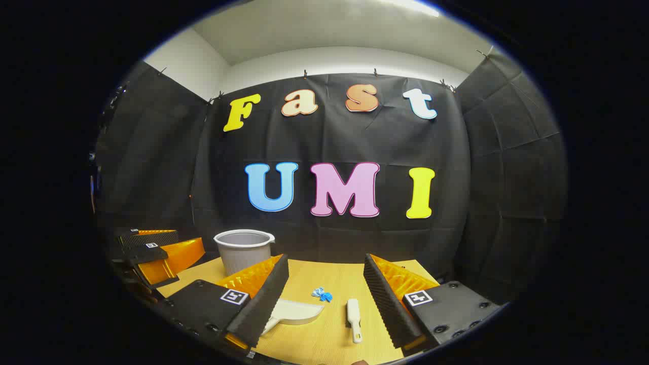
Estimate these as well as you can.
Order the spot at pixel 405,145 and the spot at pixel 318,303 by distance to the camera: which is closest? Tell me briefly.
Looks like the spot at pixel 318,303.
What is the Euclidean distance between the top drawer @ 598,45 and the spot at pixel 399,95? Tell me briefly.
I can't find the top drawer in this picture.
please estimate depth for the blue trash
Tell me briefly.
Depth: 18.8 inches.
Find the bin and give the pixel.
243,251
